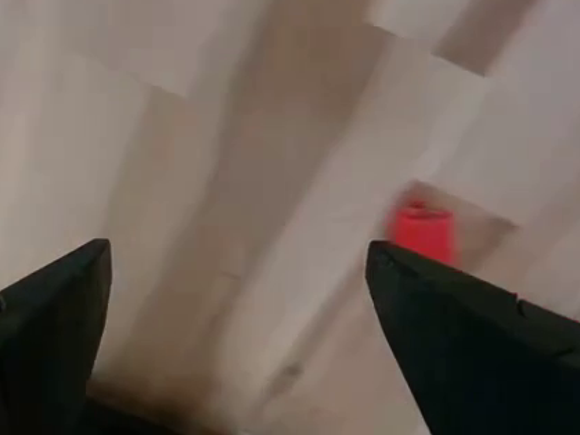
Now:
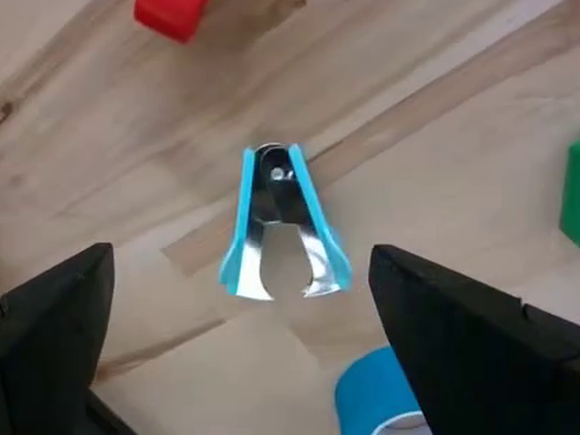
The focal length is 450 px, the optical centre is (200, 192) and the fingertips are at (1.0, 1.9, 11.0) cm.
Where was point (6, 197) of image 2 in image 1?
[310, 425]
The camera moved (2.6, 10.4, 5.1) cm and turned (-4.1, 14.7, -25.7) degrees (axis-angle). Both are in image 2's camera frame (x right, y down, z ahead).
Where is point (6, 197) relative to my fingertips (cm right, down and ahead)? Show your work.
Match in image 1: (310, 425)
Lens distortion: small
Corrected for the turn = (310, 425) rotated by (4.1, -14.7, 25.7) degrees = (94, 385)
Parallax in y = 385 - 197 = 188 px
Pixels from centre = 385 - 192 = 193 px
Depth = (focal length * move down - pixels from centre * move ahead) / parallax = (450 * 10.4 - 193 * 5.1) / 188 = (4680 - 984.3) / 188 = 3695.7 / 188 = 19.7 cm
Right of the camera = (x - centre x) * depth / focal length = (6 - 200) * 19.7 / 450 = -8.5 cm
Down from the camera = (y - centre y) * depth / focal length = (197 - 192) * 19.7 / 450 = 0.2 cm
Offset = (right, down, depth) - fingertips = (-8.5, 0.2, 19.7) - (1.0, 1.9, 11.0) = (-9.5, -1.7, 8.7) cm
Between the fingers? no
